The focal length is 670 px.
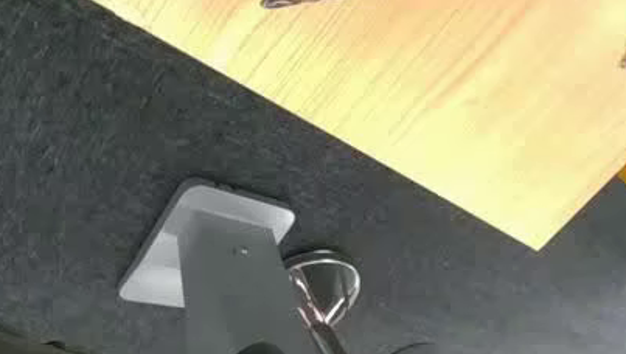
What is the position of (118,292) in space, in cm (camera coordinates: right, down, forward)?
(-42.7, 25.7, 147.7)

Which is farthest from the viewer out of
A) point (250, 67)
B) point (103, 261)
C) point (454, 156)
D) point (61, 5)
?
point (103, 261)

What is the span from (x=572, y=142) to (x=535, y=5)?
13.7 centimetres

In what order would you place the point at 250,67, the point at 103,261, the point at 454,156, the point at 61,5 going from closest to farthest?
the point at 250,67, the point at 454,156, the point at 61,5, the point at 103,261

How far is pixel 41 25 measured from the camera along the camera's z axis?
1.06m

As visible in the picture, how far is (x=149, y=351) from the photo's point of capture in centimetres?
166.4

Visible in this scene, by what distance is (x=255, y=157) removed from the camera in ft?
4.60

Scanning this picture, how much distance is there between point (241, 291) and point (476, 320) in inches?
49.64

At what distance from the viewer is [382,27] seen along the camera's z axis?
0.36 metres

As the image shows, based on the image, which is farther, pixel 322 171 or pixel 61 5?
pixel 322 171

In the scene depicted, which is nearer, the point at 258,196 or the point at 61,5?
the point at 61,5

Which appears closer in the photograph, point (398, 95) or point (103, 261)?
point (398, 95)

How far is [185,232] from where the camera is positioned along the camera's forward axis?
1386 mm

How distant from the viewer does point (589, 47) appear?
0.43 m

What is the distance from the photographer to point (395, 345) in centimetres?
217.8

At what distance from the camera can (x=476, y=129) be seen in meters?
0.43

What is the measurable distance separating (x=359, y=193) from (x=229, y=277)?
0.43 m

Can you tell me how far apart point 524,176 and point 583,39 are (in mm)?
108

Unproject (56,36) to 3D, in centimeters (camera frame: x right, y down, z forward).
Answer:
(-39.7, -21.6, 107.8)

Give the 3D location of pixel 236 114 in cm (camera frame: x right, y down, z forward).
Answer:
(-14.4, -11.8, 131.3)

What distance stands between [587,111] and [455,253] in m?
1.55

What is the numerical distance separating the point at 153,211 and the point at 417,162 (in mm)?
1027

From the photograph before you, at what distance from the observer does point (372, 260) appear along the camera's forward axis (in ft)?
5.93
